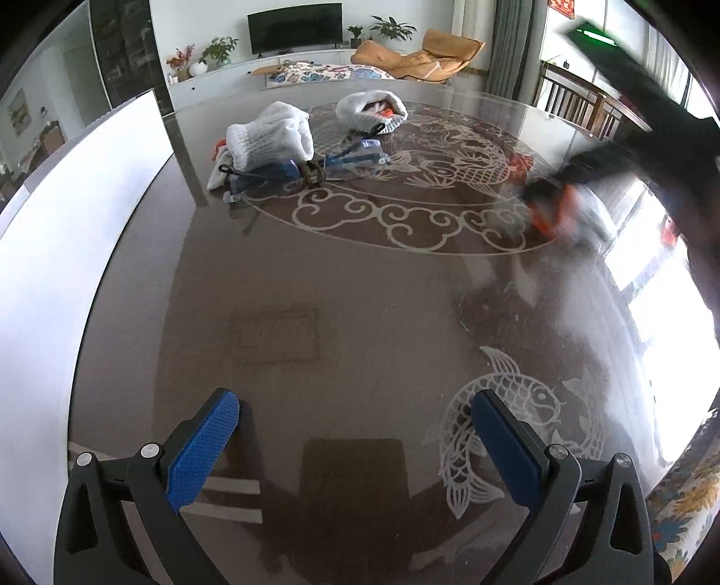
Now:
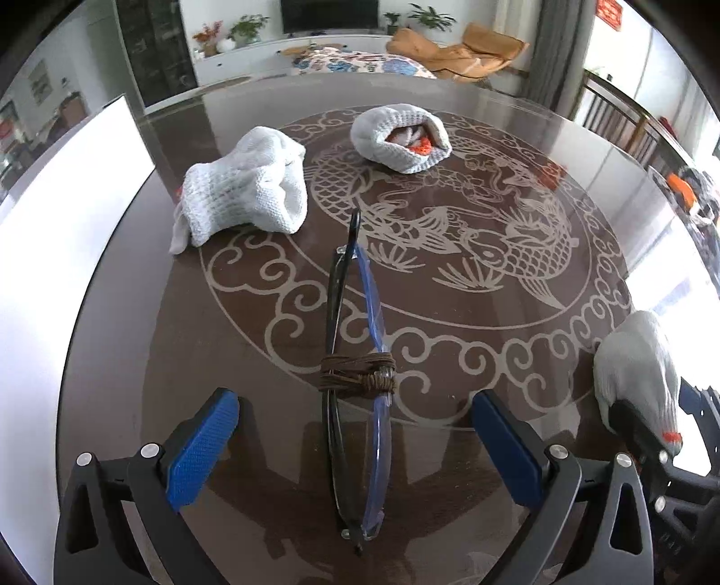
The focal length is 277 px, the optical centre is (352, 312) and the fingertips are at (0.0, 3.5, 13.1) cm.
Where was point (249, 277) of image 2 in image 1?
[275, 192]
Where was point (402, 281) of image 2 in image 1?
[382, 183]
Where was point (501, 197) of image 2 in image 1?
[450, 145]
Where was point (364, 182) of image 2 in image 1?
[348, 142]
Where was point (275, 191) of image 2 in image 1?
[296, 133]
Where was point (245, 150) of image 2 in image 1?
[269, 114]
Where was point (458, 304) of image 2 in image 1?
[424, 194]
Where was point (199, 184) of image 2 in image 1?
[239, 133]
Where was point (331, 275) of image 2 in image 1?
[334, 184]
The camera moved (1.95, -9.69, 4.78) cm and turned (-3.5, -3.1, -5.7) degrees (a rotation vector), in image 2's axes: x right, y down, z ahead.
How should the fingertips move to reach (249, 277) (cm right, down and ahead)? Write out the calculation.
Same point in image 1: (275, 192)
Lens distortion: too large to triangulate
Estimated depth: about 15.5 cm
Right of the camera: about -6.1 cm
Down from the camera: about -2.1 cm
Offset = (right, down, depth) - fingertips = (-6.1, -2.1, 15.5) - (0.0, 3.5, 13.1) = (-6.1, -5.6, 2.4) cm
Between the fingers? no
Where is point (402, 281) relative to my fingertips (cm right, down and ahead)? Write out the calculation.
Same point in image 1: (382, 183)
Lens distortion: too large to triangulate
Estimated depth: about 15.3 cm
Right of the camera = (x - centre x) * depth / focal length = (402 - 352) * 15.3 / 277 = 2.8 cm
Down from the camera = (y - centre y) * depth / focal length = (281 - 312) * 15.3 / 277 = -1.7 cm
Offset = (right, down, depth) - fingertips = (2.8, -1.7, 15.3) - (0.0, 3.5, 13.1) = (2.8, -5.2, 2.2) cm
Between the fingers? no
